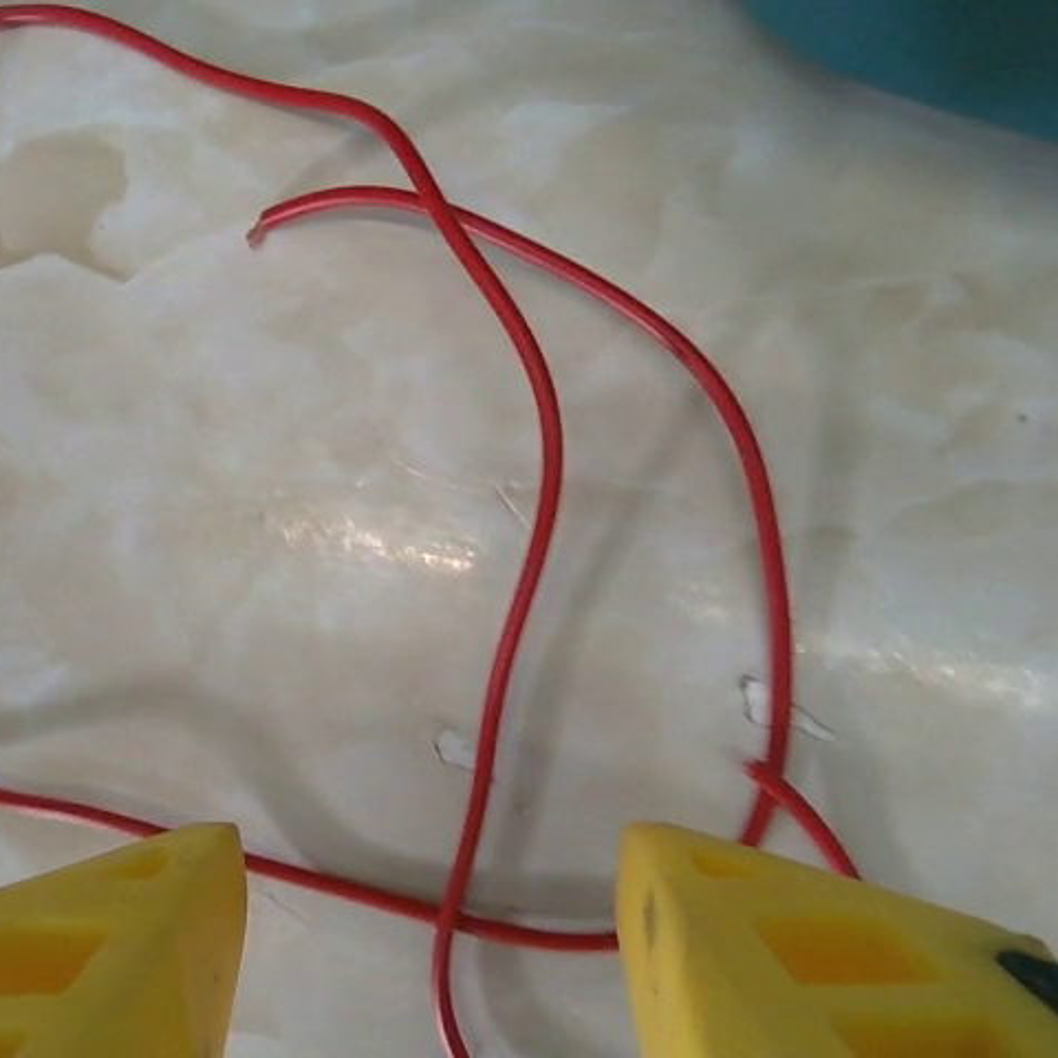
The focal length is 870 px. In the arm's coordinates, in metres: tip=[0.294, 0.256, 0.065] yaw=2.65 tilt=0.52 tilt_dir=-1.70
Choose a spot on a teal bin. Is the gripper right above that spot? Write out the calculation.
Teal bin: at (1039, 67)
Spot straight below the gripper: (491, 759)
Offset right in the picture ≈ 0.085 m
Offset up in the picture ≈ 0.108 m
Picture right, in the arm's axes = (cos(yaw), sin(yaw)) = (cos(2.65), sin(2.65)) = (-0.882, 0.472)
Picture up, in the arm's axes = (-sin(yaw), cos(yaw)) = (-0.472, -0.882)
Move = offset right × picture right + offset up × picture up = 0.085 × (-0.882, 0.472) + 0.108 × (-0.472, -0.882) = (-0.126, -0.055) m
Target = tip + move = (0.294, 0.256) + (-0.126, -0.055) = (0.168, 0.201) m
Length of the move = √((-0.126)² + (-0.055)²) = 0.137 m
Lined up (within 0.02 m)? 0.137 ≥ 0.02, so no
